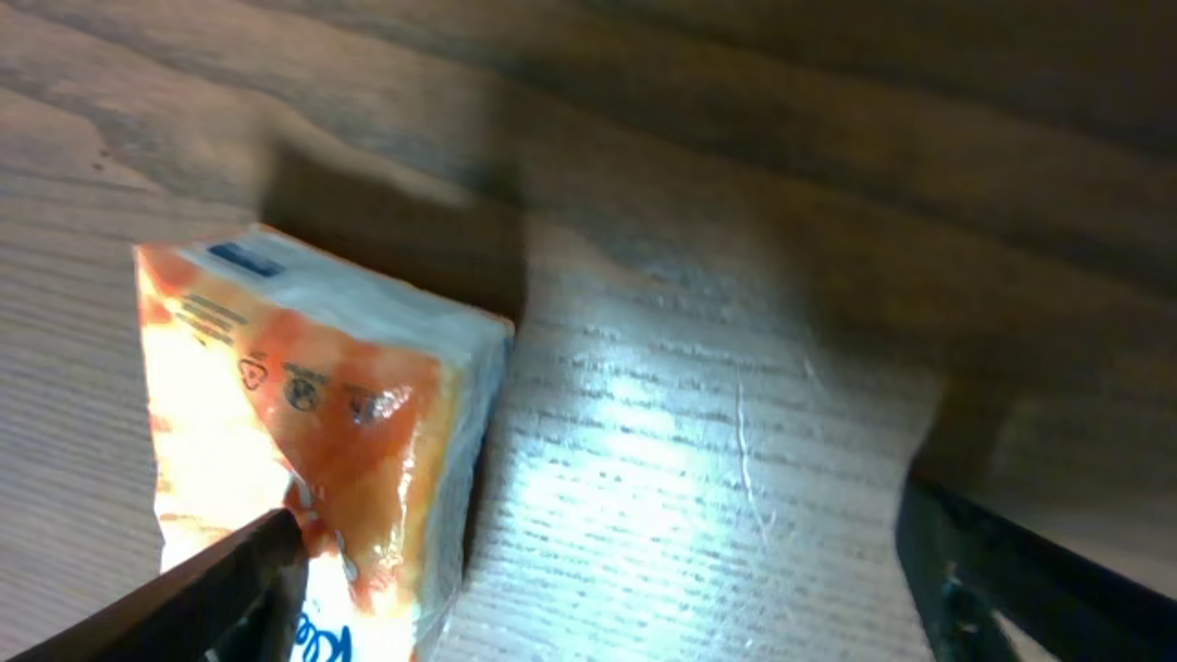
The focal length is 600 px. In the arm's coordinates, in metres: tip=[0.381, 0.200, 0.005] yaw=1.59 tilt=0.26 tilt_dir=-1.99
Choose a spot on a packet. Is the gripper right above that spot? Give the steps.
Packet: pixel (324, 370)
Where the gripper would land: (600, 499)
Offset right in the image ≈ -0.031 m
Offset up in the image ≈ 0.033 m
Image right, in the arm's axes = (cos(yaw), sin(yaw)) = (cos(1.59), sin(1.59)) = (-0.019, 1.000)
Image up, in the arm's axes = (-sin(yaw), cos(yaw)) = (-1.000, -0.019)
Move = offset right * image right + offset up * image up = -0.031 * (-0.019, 1.000) + 0.033 * (-1.000, -0.019) = (-0.032, -0.032) m
New position = tip + move = (0.381, 0.200) + (-0.032, -0.032) = (0.349, 0.168) m
Length of the move = sqrt((-0.032)^2 + (-0.032)^2) = 0.045 m
Lined up (within 0.02 m)? 0.045 >= 0.02, so no
